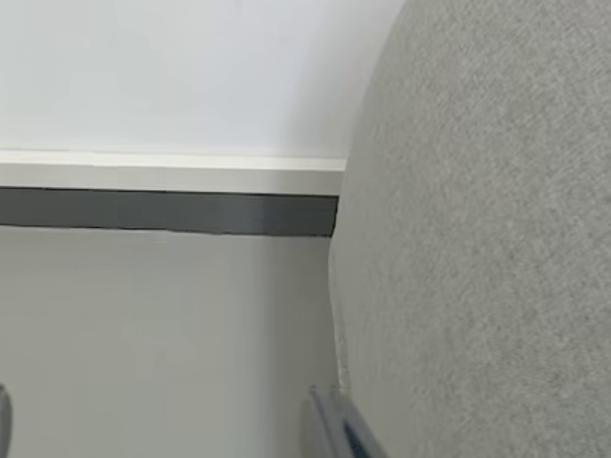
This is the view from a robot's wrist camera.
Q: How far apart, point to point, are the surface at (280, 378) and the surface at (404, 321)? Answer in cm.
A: around 25.7 cm
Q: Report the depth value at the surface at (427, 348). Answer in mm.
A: around 241 mm
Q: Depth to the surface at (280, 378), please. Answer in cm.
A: around 50.6 cm
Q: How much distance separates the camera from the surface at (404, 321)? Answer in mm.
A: around 264 mm
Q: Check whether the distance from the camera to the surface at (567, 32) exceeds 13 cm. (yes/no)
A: yes
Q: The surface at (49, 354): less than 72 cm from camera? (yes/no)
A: yes
